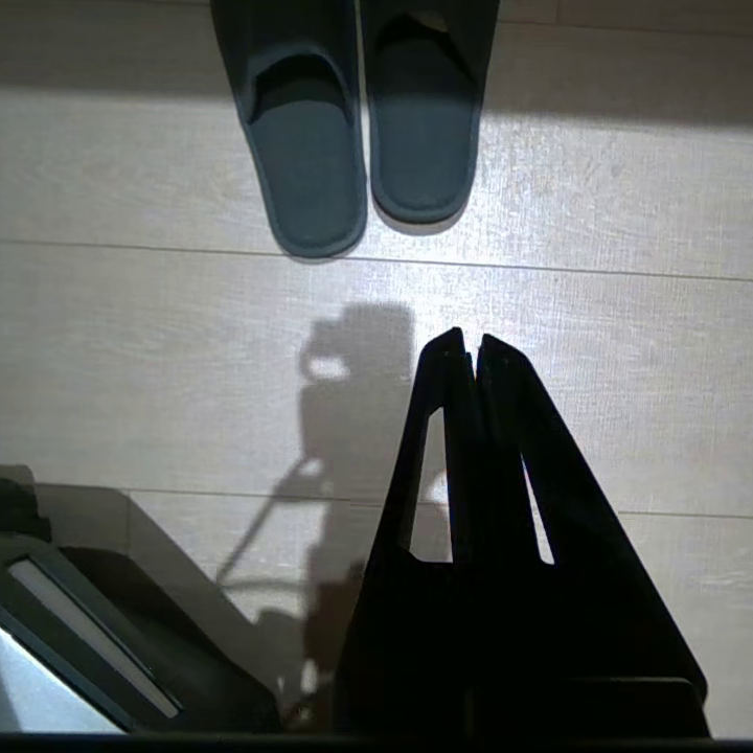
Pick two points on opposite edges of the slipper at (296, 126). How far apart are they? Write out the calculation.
True size ≈ 9.1 cm
Edge pixels: (244, 130), (359, 123)
Size in pixels = √((359 − 244)² + (130 − 123)²) = 115 px
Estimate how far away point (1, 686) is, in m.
0.305
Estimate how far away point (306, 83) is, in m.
0.520
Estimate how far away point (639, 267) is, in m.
0.547
